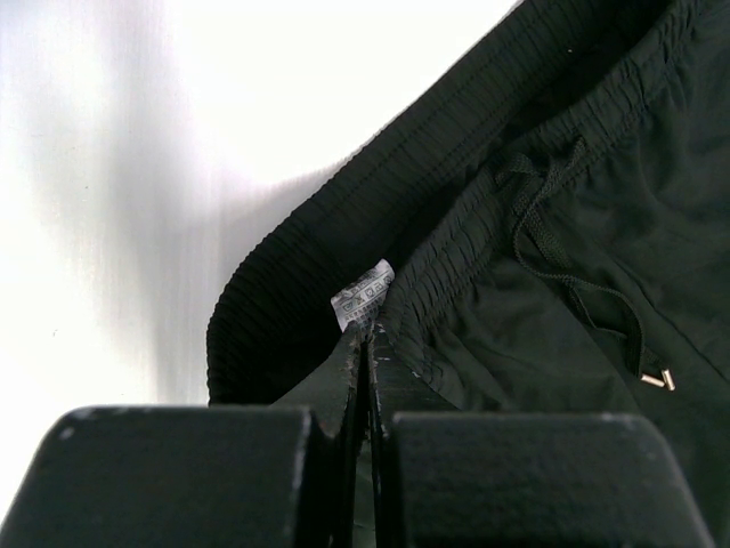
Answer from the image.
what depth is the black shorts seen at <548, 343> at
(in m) 0.214m from the camera.
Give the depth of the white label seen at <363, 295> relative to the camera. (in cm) Maybe 17.9cm.
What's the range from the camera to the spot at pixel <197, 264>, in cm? It's about 19.9cm away.
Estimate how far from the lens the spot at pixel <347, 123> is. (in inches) It's roughly 8.1in from the lens.
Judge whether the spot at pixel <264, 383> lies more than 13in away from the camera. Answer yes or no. No
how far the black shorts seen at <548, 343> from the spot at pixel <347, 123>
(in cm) The distance is about 14.1cm.
